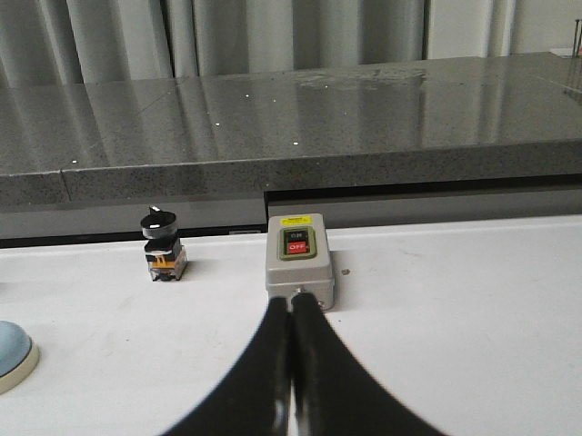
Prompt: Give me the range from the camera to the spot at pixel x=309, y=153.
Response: Approximately 19.6in.

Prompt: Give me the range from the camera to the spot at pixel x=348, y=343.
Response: Approximately 14.3in.

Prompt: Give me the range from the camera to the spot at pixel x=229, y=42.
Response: Approximately 42.0in.

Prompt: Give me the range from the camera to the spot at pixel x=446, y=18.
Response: Approximately 40.0in.

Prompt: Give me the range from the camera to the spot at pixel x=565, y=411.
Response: Approximately 11.5in.

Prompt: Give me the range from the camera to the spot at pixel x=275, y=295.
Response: Approximately 15.3in.

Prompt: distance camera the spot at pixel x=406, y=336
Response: About 14.4in.

